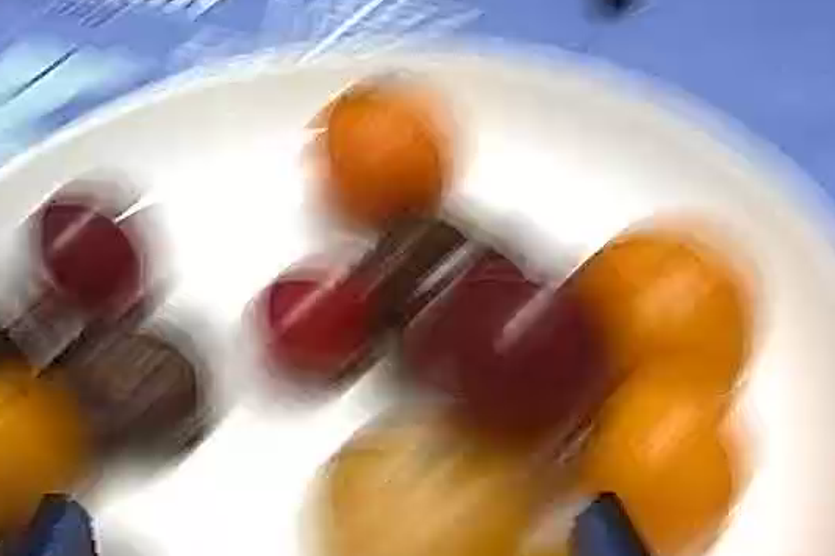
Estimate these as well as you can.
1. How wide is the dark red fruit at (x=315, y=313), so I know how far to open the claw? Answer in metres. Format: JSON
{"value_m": 0.027}
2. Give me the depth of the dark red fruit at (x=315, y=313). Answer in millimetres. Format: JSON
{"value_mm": 227}
